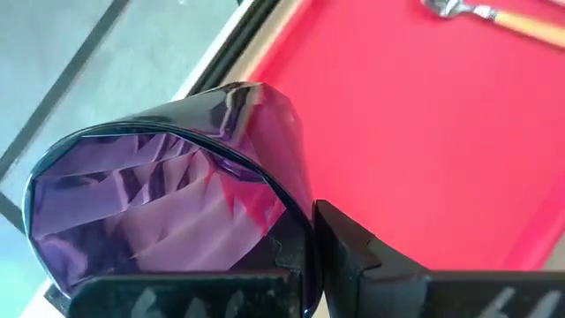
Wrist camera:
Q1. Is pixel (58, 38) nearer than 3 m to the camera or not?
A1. Yes

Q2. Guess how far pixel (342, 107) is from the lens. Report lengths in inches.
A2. The camera is 14 in from pixel (342, 107).

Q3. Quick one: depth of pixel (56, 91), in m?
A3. Maybe 1.38 m.

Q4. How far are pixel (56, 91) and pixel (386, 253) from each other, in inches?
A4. About 70 in.

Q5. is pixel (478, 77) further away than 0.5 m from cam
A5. No

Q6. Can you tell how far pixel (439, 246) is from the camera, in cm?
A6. 32 cm, roughly.

